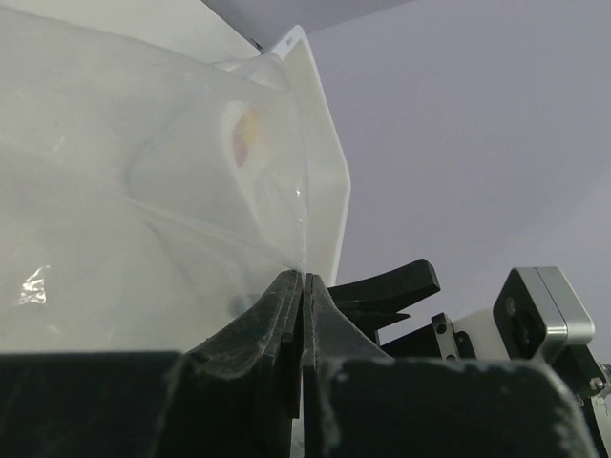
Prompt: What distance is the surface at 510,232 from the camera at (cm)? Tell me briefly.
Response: The camera is separated from the surface at 510,232 by 80.2 centimetres.

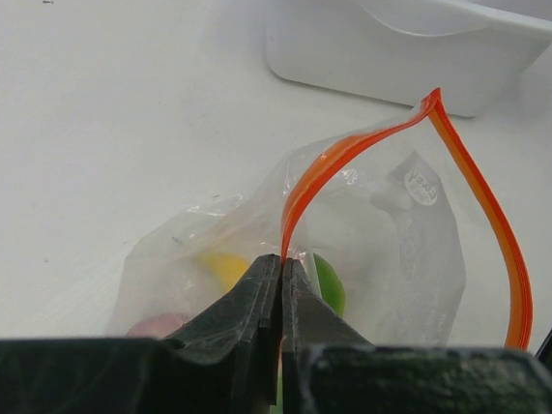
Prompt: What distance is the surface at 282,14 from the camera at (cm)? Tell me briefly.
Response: The camera is separated from the surface at 282,14 by 38.9 centimetres.

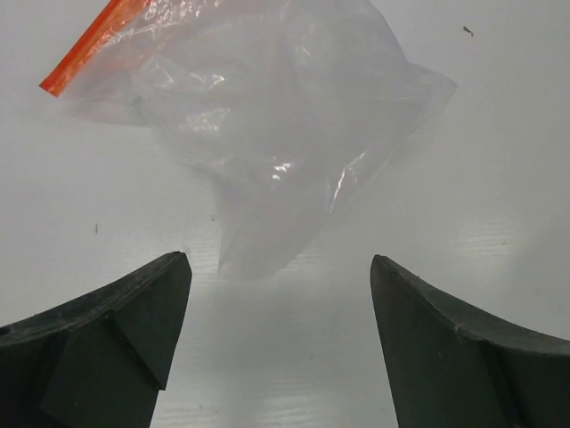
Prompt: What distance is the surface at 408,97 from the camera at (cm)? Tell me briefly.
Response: The camera is separated from the surface at 408,97 by 34.2 centimetres.

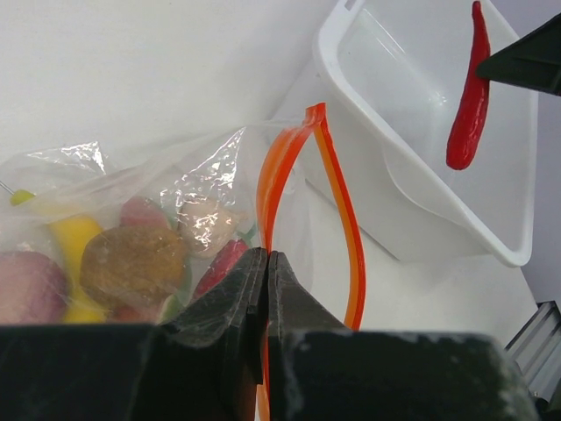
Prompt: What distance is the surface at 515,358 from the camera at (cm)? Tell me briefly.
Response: The camera is separated from the surface at 515,358 by 57.6 centimetres.

